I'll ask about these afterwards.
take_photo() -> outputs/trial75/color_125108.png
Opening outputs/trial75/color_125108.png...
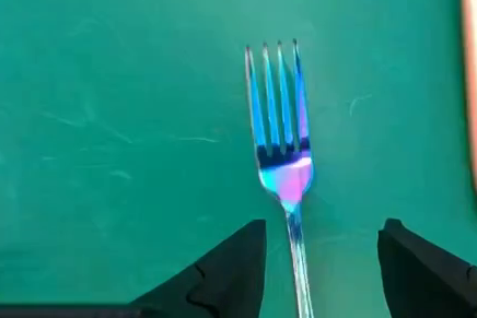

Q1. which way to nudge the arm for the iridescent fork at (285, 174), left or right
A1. left

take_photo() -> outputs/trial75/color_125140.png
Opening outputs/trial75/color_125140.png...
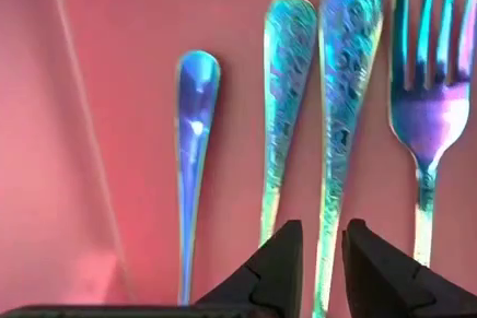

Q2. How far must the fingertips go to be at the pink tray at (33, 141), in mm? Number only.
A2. 123

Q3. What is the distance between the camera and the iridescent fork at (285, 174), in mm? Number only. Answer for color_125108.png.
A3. 159

